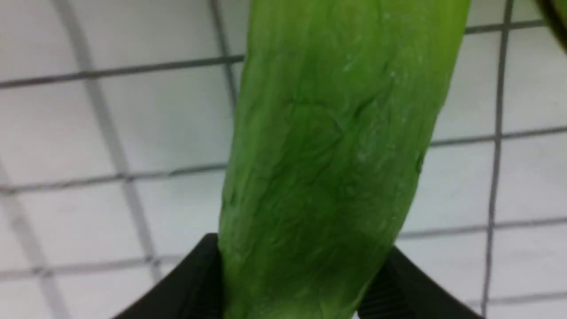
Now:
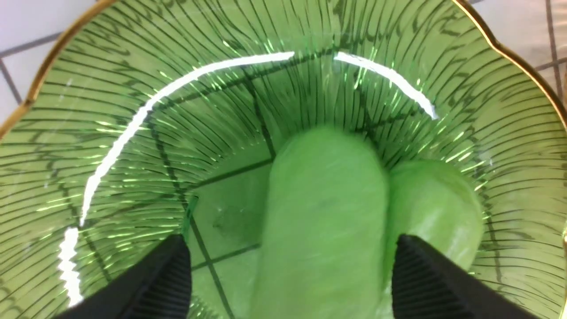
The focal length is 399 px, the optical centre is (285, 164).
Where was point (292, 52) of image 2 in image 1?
out of view
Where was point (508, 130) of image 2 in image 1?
out of view
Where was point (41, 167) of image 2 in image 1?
out of view
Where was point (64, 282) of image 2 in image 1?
out of view
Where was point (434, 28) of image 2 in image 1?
out of view
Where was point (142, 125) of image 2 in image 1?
out of view
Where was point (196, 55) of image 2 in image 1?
out of view
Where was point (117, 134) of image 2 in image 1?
out of view
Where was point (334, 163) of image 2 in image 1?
out of view
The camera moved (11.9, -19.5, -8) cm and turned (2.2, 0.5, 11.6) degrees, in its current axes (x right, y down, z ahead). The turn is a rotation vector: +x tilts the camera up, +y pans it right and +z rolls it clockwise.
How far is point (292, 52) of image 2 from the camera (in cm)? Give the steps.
In image 1: out of view, so can't triangulate
Depth ≈ 16.4 cm
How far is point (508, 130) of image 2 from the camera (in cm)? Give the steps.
In image 1: out of view, so can't triangulate
Depth ≈ 18.0 cm
